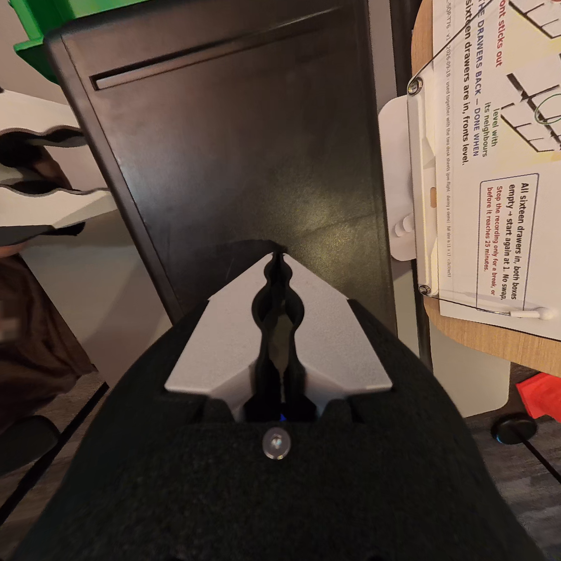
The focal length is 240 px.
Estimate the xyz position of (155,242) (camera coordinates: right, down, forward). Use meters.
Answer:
(-0.077, -0.023, 0.145)

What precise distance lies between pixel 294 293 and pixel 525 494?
2.83m

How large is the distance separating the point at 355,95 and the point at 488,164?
142mm

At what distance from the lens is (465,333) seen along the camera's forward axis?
264mm

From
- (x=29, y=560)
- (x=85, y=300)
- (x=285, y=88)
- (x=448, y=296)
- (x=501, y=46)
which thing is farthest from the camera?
(x=85, y=300)

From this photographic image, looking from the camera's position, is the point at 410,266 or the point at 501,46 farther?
the point at 410,266

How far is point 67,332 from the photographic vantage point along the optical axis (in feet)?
1.47

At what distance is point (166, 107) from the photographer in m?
0.12

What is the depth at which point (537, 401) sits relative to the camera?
1303 millimetres

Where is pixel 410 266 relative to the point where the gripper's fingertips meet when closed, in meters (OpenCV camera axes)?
(0.218, -0.008, 0.240)

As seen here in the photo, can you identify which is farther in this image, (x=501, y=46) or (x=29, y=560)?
(x=501, y=46)

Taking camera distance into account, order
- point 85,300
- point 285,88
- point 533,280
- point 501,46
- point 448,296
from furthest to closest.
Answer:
1. point 85,300
2. point 448,296
3. point 533,280
4. point 501,46
5. point 285,88

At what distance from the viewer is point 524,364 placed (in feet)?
0.76

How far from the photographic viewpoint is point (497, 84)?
0.17 metres

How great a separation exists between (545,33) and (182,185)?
0.798ft

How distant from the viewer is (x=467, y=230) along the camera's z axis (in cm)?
21.9

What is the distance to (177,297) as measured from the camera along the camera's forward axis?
0.519 feet

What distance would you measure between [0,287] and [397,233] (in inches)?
25.17

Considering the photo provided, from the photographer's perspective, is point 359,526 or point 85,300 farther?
point 85,300

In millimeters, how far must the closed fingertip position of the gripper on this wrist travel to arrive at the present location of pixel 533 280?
219

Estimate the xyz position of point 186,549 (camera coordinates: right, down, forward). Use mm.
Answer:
(-15, 42, 37)

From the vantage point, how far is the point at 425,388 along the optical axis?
64mm

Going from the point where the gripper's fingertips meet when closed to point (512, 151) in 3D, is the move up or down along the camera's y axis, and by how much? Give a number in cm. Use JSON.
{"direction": "up", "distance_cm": 8.2}

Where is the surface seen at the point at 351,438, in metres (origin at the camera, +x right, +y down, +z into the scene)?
(0.015, 0.034, 0.050)

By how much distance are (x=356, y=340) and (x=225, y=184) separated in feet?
0.37

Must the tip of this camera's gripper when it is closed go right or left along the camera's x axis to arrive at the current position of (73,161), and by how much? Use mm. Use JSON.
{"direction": "left", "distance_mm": 274}

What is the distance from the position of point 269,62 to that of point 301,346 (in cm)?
14.0
